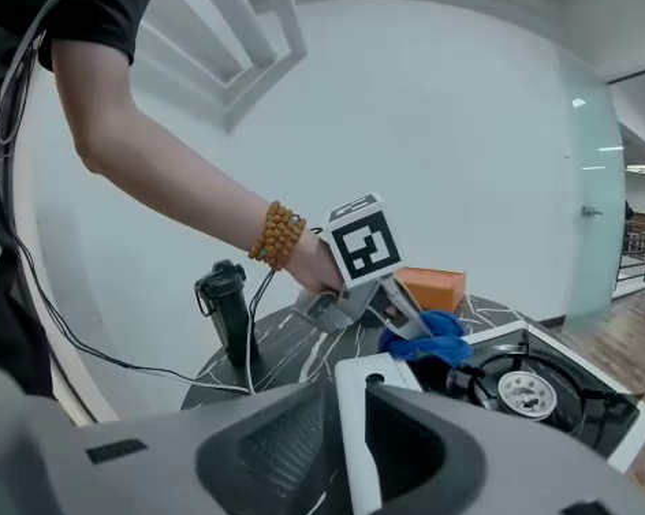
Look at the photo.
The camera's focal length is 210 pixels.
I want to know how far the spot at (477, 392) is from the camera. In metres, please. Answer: 0.147
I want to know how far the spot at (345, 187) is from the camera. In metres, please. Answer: 1.072
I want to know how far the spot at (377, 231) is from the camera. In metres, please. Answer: 0.184
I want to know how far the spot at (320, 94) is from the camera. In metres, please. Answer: 1.031
